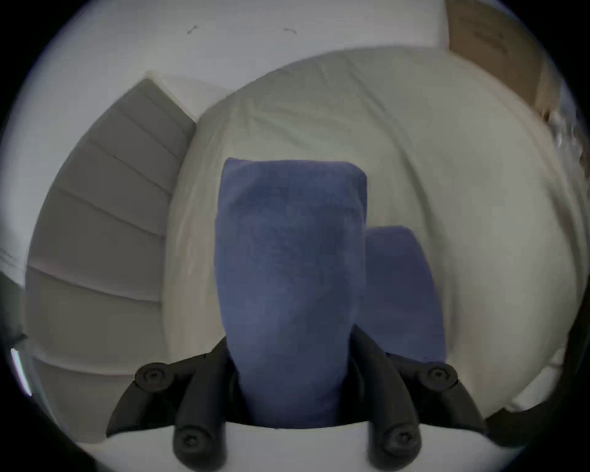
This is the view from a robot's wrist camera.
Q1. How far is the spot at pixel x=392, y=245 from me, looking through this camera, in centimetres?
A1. Approximately 18.8 cm.

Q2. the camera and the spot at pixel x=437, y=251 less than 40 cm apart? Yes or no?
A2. Yes.

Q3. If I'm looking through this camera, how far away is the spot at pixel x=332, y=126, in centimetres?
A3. Approximately 28.8 cm.

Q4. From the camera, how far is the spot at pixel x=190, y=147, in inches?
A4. Approximately 21.6 in.

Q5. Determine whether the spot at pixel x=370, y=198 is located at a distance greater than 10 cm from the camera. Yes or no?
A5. Yes.

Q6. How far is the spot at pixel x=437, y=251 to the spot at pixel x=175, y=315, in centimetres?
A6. Approximately 48.9 cm.

